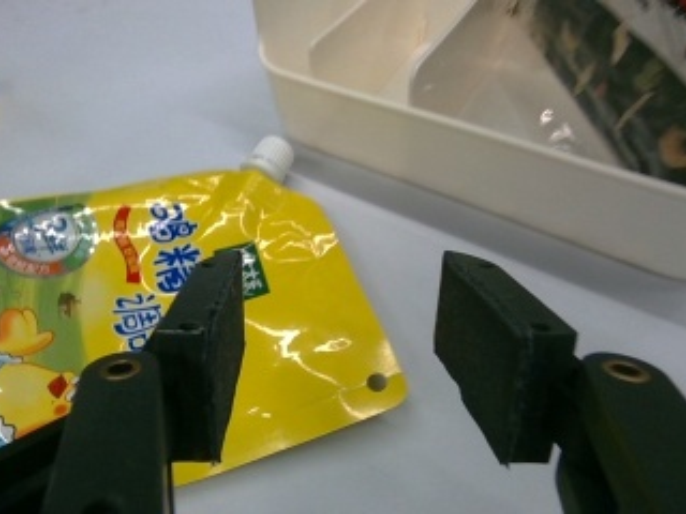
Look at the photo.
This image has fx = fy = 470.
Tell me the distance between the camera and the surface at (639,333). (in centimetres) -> 18.5 centimetres.
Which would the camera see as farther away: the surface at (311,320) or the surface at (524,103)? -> The surface at (524,103).
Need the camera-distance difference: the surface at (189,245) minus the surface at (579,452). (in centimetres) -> 13.5 centimetres.
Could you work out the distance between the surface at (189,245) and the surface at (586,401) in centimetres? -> 17.2 centimetres.
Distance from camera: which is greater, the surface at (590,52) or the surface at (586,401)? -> The surface at (590,52).
